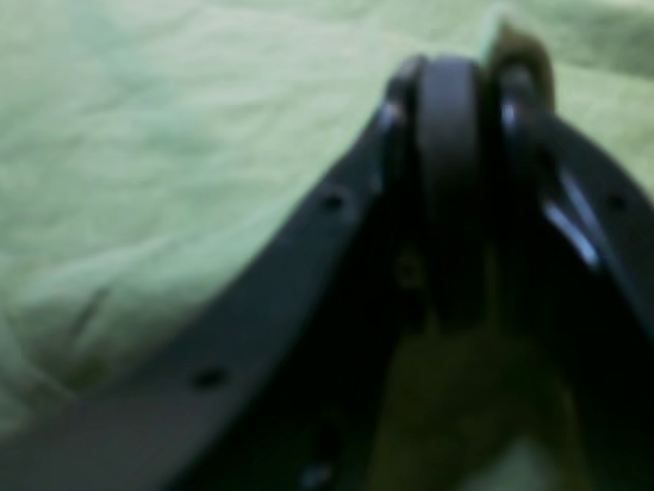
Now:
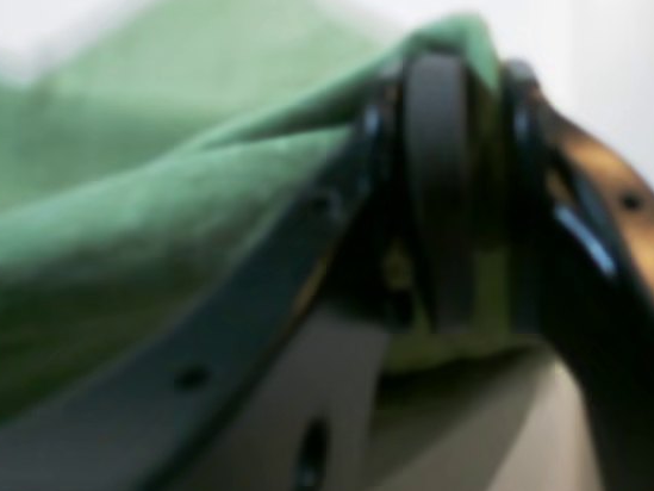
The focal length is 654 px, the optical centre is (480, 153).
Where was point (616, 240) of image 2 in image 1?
on the gripper
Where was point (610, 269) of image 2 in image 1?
on the gripper
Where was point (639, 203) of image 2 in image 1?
on the gripper
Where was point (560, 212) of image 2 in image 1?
on the gripper
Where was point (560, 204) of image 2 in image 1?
on the gripper
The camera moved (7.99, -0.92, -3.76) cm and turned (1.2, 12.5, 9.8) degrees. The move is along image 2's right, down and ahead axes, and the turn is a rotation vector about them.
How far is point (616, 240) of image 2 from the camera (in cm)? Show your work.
Match in image 1: it moves with the camera, so can't triangulate
Estimated depth ≈ 7.5 cm
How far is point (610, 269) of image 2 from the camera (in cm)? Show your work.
Match in image 1: it moves with the camera, so can't triangulate
Estimated depth ≈ 7.3 cm
